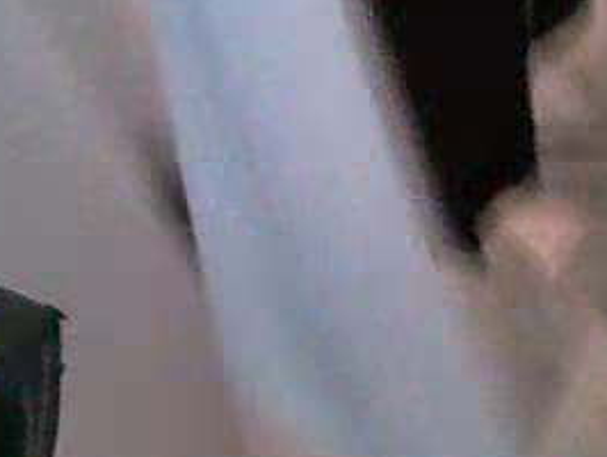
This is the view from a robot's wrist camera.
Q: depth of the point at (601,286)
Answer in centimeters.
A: Its depth is about 85.1 cm.
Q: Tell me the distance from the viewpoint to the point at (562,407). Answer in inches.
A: Looks like 30.4 in.
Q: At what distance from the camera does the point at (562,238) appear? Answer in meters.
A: Roughly 0.892 m.
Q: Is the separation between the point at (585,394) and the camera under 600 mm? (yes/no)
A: No
